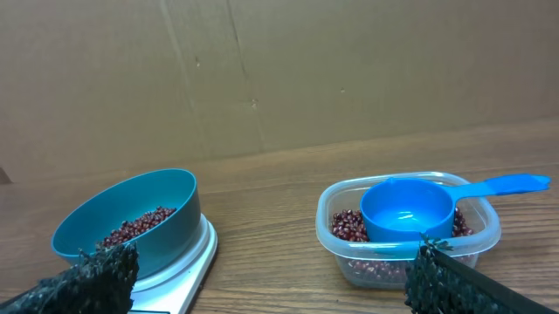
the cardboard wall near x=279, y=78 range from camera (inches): 23.2
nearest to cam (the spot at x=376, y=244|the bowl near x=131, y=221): spot at x=376, y=244
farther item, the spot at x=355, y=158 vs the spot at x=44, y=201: spot at x=44, y=201
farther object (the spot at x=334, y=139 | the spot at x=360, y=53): spot at x=334, y=139
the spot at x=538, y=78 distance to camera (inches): 20.0
